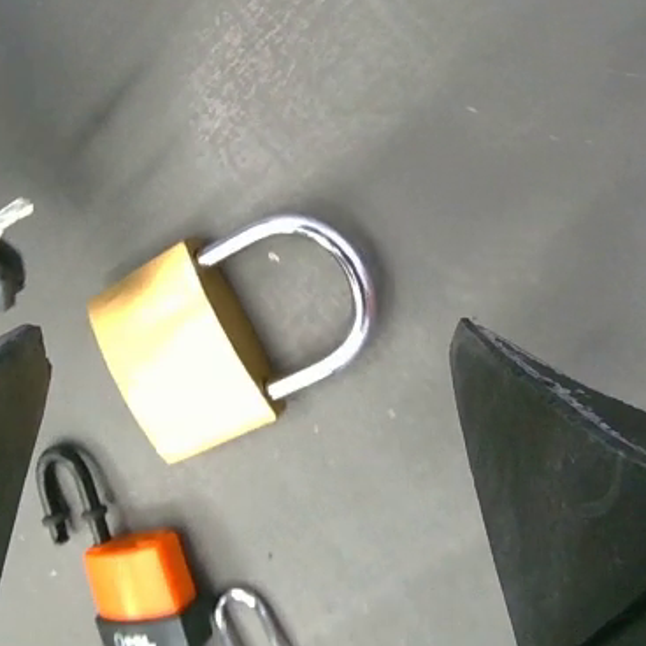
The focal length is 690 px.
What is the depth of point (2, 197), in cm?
27.6
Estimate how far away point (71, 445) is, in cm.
28.3
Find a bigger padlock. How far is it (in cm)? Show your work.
Location: (176, 339)
Endpoints: (200, 242), (282, 407)
Size in pixels = sqrt((282 - 200)^2 + (407 - 242)^2) = 184 px
Real size: about 6.2 cm
Depth = focal length * real size / size in pixels = 690 * 6.2 / 184 = 23.2 cm
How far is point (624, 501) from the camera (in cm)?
8.0
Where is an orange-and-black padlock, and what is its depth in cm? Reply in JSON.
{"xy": [153, 615], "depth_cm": 25.0}
